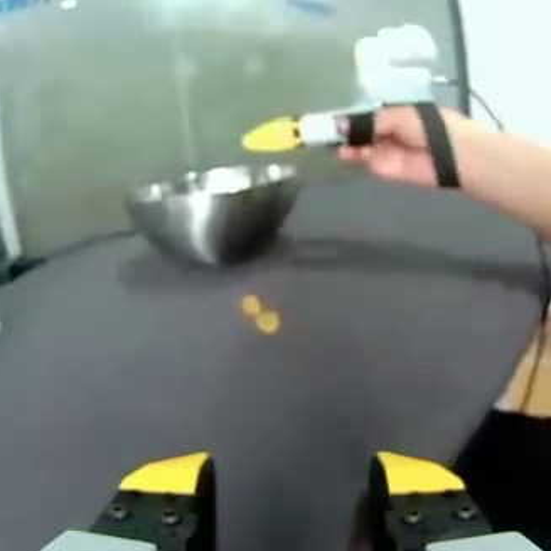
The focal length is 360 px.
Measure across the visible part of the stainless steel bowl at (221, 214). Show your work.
Actual size ≈ 16.3 cm
Edges: (132, 219), (289, 213)
Size in pixels = √((289 − 132)² + (219 − 213)²) = 157 px
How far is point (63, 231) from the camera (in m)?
0.629
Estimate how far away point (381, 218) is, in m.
0.518
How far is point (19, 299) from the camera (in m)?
0.362
